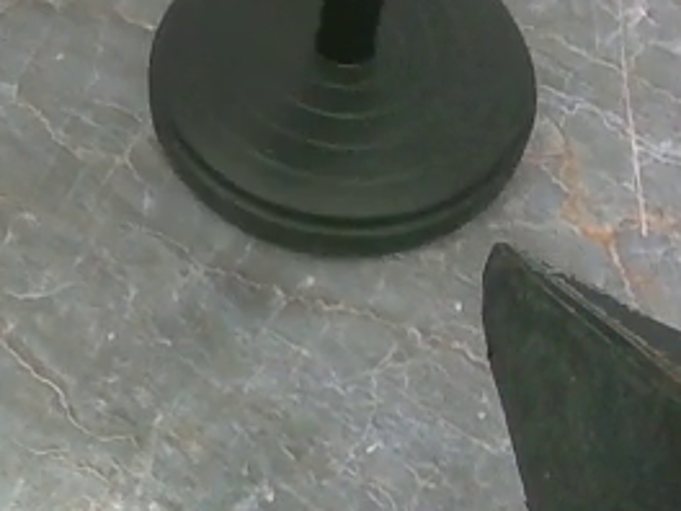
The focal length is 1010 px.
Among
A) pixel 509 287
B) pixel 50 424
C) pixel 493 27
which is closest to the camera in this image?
pixel 509 287

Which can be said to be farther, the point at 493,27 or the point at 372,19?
the point at 493,27

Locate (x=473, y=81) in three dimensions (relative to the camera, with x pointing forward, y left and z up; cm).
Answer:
(29.0, -3.7, 5.0)

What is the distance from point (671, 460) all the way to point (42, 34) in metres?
0.260

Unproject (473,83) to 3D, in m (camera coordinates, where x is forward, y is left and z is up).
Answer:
(0.290, -0.037, 0.049)

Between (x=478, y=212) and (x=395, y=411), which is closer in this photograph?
(x=395, y=411)

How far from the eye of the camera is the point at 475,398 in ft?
0.874

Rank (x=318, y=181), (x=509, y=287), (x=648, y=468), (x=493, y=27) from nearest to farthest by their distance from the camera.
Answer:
(x=648, y=468), (x=509, y=287), (x=318, y=181), (x=493, y=27)

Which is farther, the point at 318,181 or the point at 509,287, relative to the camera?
the point at 318,181

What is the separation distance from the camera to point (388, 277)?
28.0 cm

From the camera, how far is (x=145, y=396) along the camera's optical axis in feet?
0.854

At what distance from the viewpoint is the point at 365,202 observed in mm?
275

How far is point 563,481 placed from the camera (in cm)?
12.6

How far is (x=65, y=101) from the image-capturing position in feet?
0.977

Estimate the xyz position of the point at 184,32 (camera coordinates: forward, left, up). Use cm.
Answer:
(29.6, 4.7, 6.7)

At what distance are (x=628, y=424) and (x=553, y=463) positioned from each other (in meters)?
0.024

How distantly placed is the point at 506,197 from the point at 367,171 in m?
0.043

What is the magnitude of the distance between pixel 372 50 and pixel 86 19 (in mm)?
96

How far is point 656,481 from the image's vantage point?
101mm

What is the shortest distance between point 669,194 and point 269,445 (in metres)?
0.133

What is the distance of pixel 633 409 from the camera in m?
0.105

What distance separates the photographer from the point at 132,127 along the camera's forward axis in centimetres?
29.6

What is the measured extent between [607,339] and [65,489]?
0.174m
